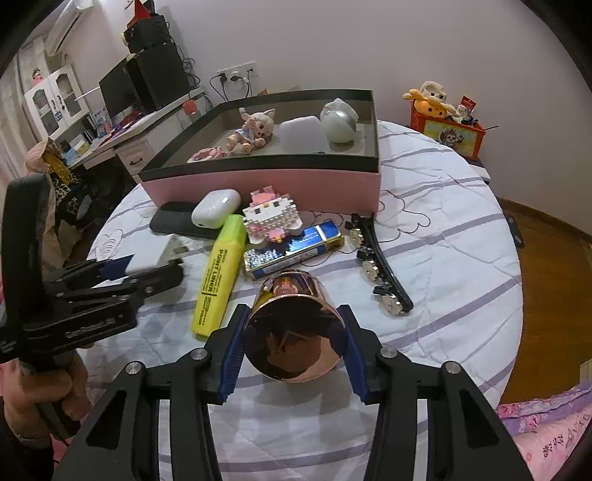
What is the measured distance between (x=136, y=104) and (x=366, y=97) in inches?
64.80

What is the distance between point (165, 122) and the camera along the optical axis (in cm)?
87.5

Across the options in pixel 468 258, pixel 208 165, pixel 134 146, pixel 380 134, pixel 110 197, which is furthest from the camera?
pixel 110 197

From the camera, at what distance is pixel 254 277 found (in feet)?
0.576

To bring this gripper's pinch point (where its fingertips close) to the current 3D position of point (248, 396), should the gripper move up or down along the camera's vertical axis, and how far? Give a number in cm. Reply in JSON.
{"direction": "down", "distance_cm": 5.4}

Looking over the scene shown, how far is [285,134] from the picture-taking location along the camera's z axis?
22.5 cm

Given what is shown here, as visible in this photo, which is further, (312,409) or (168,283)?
(168,283)

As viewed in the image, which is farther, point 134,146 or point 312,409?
point 134,146

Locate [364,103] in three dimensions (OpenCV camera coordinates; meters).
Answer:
(0.116, -0.241, 0.294)

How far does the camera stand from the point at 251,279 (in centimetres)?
17.8

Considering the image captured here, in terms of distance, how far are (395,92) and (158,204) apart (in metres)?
1.131

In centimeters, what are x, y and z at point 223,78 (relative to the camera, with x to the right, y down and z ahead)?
(-38.1, -98.2, 96.0)

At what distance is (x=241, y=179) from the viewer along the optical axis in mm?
202

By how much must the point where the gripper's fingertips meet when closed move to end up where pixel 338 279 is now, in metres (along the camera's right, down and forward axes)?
(0.033, -0.018, 0.034)

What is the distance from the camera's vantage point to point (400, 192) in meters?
0.206

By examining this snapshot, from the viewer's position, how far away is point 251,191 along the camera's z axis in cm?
21.0

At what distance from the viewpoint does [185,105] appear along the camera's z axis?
86.8 cm

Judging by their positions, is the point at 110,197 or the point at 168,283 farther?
the point at 110,197

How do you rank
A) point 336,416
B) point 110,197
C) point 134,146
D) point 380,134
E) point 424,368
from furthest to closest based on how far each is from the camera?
point 110,197
point 134,146
point 380,134
point 336,416
point 424,368

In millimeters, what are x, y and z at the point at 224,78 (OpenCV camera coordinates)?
(-378, -982, 957)

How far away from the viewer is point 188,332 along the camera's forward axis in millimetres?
157

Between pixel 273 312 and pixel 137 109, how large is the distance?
1761 mm

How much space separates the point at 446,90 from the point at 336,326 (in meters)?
1.240

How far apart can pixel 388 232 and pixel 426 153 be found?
0.523 feet

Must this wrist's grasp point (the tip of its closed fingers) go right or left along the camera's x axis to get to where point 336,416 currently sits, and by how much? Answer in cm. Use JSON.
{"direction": "right", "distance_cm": 2.5}

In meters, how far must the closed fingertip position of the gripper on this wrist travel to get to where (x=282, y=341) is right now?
0.039

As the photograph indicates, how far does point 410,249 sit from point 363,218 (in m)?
0.048
